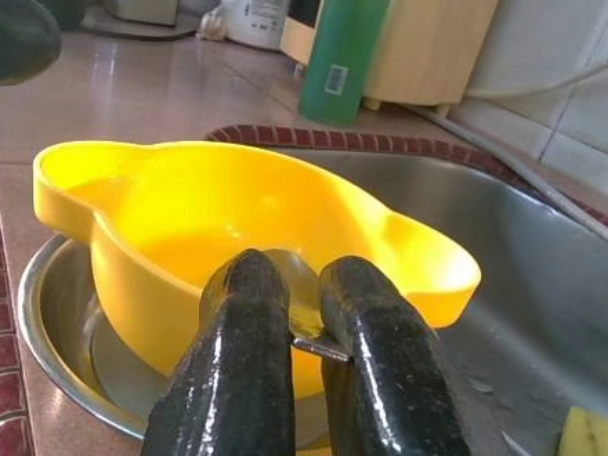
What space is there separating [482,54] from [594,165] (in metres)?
0.199

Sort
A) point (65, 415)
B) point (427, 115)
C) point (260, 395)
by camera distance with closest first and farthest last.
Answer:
point (260, 395), point (65, 415), point (427, 115)

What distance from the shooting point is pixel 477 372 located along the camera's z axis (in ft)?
1.721

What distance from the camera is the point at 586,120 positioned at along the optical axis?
60.5cm

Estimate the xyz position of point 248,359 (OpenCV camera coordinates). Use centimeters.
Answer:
(-0.7, 1.6, 6.5)

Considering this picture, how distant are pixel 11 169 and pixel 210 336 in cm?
29.3

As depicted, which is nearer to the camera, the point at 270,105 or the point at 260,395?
the point at 260,395

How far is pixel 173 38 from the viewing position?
77.7 centimetres

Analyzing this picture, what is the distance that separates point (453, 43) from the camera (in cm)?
64.4

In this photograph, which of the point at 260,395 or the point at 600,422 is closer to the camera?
the point at 260,395

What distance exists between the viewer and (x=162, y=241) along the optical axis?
0.223m

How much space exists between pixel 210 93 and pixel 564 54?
383 mm

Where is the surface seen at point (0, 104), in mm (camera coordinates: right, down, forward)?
(-229, -94, 403)

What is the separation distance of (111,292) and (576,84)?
59.5 cm

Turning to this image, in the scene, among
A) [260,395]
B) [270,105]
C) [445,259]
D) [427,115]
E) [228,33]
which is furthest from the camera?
[228,33]

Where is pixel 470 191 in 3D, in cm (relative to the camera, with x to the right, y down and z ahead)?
(17.4, -3.8, 59.7)

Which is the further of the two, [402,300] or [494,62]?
[494,62]

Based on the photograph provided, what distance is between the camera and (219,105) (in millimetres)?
538

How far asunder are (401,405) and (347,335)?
1.6 centimetres

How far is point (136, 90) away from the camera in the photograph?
52.1 cm

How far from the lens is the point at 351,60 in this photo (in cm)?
53.3

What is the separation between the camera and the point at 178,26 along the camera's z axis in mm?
876
